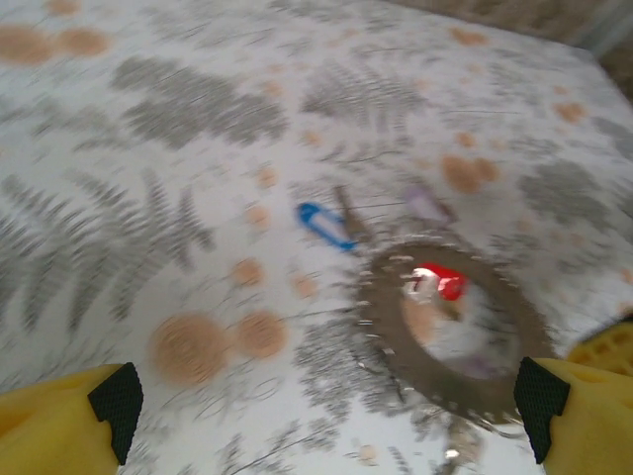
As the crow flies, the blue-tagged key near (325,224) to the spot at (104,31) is 22.7cm.
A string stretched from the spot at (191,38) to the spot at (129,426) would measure 32.5cm.
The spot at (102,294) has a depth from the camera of 20.6cm.
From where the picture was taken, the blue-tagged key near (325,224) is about 28.4cm away.
